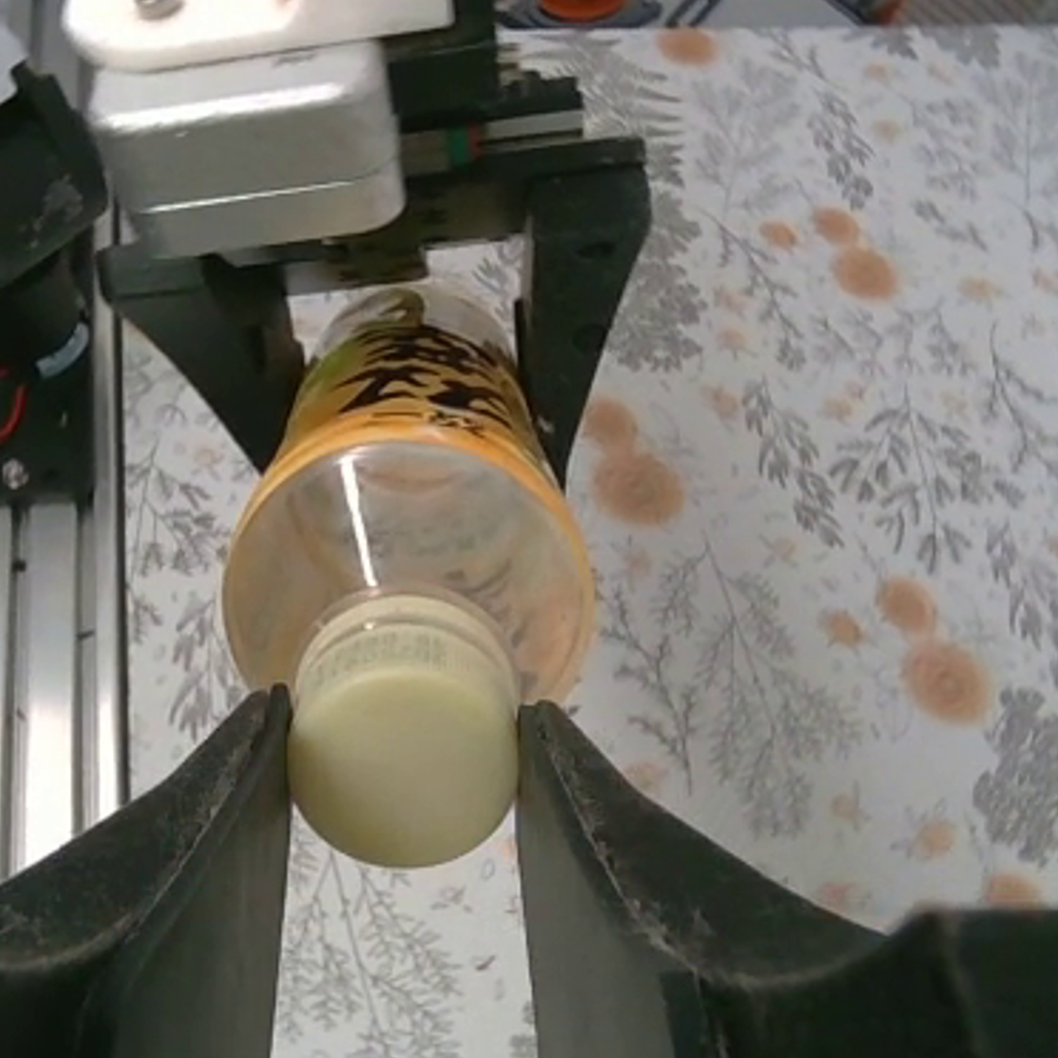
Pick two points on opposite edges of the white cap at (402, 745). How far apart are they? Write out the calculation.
Actual size: about 3.5 cm
Opposite edges: (402, 595), (402, 866)
Size in pixels = 866 - 595 = 271 px
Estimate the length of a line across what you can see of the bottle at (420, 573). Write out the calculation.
Actual size: about 5.9 cm
Opposite edges: (232, 644), (570, 517)
Size in pixels = sqrt((570 - 232)^2 + (644 - 517)^2) = 361 px
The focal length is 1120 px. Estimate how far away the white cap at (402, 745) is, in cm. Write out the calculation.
Distance from the camera = focal length * actual size / size in pixels = 1120 * 3.5 / 271 = 14.5 cm
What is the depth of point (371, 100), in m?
0.151
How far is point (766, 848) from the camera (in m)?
0.482
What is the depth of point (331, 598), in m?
0.178
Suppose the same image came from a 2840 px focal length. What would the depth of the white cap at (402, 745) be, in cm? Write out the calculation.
Distance from the camera = focal length * actual size / size in pixels = 2840 * 3.5 / 271 = 36.7 cm
